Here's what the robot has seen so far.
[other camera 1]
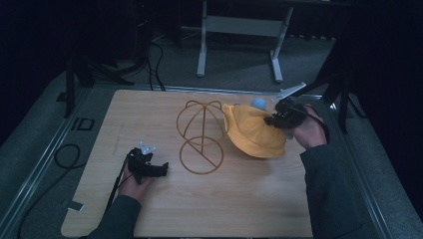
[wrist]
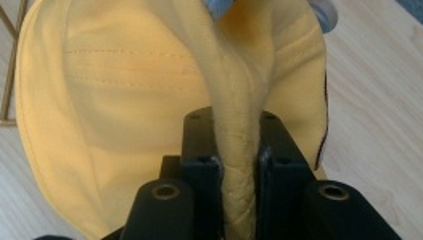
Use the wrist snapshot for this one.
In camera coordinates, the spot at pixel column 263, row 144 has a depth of three inches.
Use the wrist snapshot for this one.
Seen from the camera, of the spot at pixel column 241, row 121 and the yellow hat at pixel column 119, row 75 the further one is the yellow hat at pixel column 119, row 75.
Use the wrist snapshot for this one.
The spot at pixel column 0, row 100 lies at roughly eleven inches from the camera.
